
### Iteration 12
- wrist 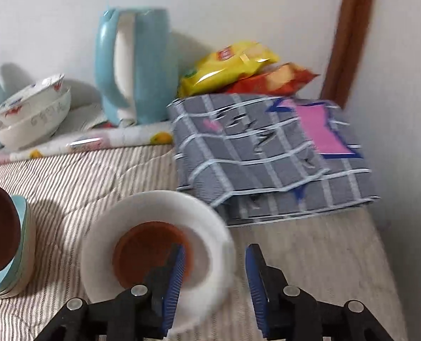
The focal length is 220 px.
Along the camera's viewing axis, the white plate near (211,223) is 6.9 in out.
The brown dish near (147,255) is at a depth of 7.0 in.
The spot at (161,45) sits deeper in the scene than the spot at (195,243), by 4.4 in.

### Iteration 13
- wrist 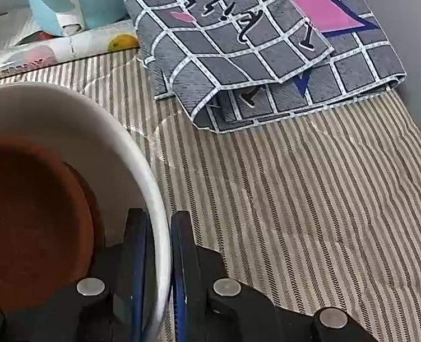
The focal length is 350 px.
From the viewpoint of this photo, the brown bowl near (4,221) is 4.5 in away.
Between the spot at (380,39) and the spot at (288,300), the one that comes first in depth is the spot at (288,300).
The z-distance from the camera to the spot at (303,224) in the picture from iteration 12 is 9.4 in.
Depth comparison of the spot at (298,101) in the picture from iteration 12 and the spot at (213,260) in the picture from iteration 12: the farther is the spot at (298,101) in the picture from iteration 12.
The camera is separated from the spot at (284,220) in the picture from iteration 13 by 10.8 in.
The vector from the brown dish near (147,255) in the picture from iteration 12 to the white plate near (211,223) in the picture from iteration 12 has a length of 2.6 in.
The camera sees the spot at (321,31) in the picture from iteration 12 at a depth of 14.9 in.
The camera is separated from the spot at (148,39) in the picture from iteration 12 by 10.8 in.
